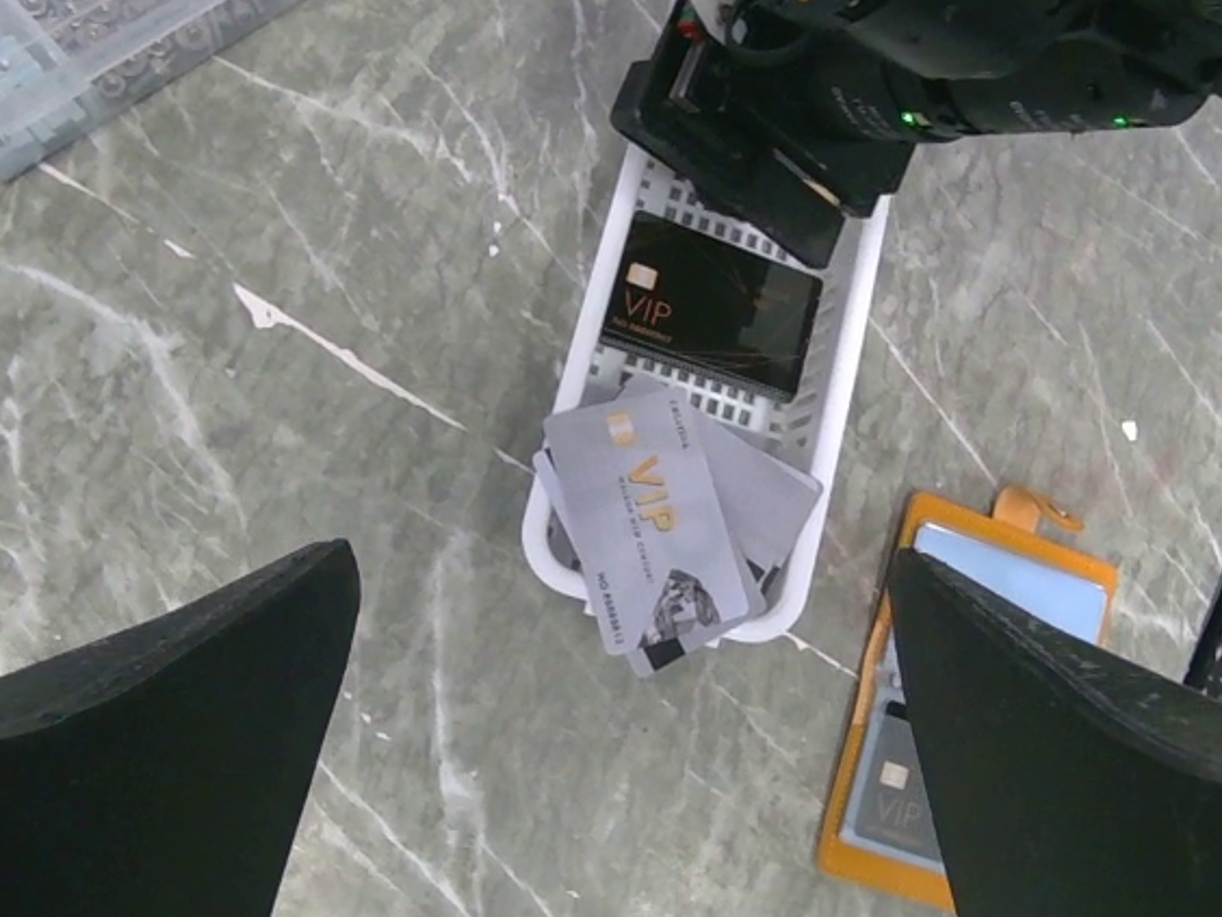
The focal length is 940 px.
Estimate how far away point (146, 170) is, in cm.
35.1
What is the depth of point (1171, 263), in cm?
46.9
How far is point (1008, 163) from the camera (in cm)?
45.4
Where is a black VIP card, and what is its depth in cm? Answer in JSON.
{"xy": [716, 306], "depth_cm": 38.3}
